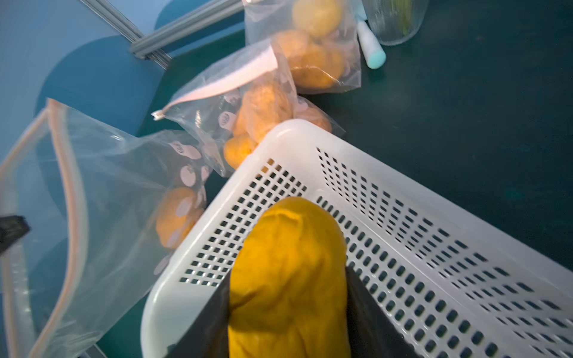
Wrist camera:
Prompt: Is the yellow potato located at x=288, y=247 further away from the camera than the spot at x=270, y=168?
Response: No.

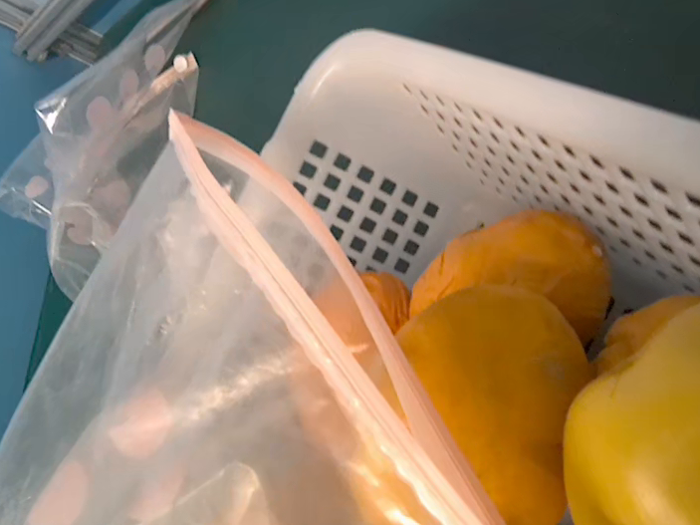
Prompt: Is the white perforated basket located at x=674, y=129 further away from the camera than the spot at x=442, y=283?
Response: No.

